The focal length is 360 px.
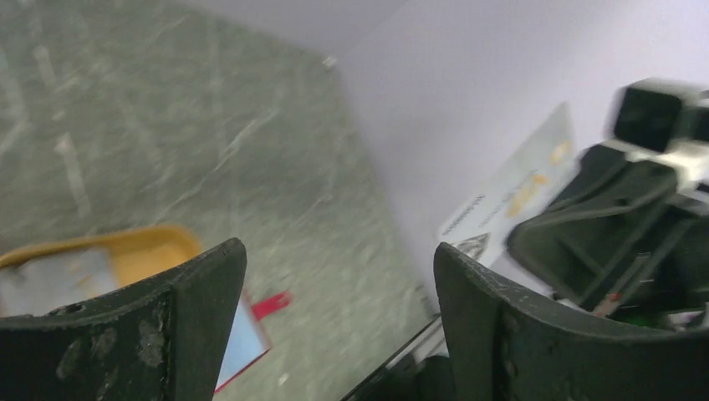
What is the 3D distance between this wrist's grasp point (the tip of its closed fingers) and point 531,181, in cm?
9.6

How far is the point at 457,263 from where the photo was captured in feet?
0.38

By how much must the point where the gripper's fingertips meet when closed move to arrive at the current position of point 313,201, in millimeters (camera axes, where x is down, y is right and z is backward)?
(-19, -69, -524)

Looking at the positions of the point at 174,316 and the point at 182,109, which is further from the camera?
the point at 182,109

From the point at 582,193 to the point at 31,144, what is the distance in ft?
1.65

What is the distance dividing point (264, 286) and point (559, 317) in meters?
0.49

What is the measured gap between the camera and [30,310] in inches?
11.90

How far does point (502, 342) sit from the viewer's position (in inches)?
3.17

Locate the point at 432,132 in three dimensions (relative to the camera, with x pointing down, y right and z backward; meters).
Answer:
(-0.163, 0.184, -0.837)

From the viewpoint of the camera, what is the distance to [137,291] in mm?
88

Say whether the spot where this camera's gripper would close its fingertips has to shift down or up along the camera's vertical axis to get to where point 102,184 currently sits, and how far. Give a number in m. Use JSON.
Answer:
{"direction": "up", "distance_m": 0.039}

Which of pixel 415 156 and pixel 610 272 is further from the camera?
pixel 415 156

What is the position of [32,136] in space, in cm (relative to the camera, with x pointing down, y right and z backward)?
(-7.0, -33.9, -37.7)

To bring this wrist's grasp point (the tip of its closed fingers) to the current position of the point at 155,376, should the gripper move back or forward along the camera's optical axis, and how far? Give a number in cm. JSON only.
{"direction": "back", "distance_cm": 6.8}

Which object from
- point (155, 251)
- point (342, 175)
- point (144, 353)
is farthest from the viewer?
point (342, 175)

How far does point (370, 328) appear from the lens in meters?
0.66

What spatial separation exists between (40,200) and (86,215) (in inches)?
1.60

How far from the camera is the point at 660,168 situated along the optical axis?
212 millimetres

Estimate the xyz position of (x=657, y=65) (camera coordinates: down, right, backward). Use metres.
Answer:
(-0.230, 0.510, -0.598)

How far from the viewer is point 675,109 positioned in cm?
22.8

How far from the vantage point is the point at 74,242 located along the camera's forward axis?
0.34m

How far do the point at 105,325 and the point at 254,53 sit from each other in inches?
29.14

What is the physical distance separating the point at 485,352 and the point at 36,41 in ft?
1.86

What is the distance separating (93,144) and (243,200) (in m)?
0.20

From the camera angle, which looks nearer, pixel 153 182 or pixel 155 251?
pixel 155 251

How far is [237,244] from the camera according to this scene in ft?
0.45

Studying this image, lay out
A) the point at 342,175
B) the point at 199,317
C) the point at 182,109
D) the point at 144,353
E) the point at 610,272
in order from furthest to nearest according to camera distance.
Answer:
the point at 342,175 > the point at 182,109 > the point at 610,272 > the point at 199,317 > the point at 144,353
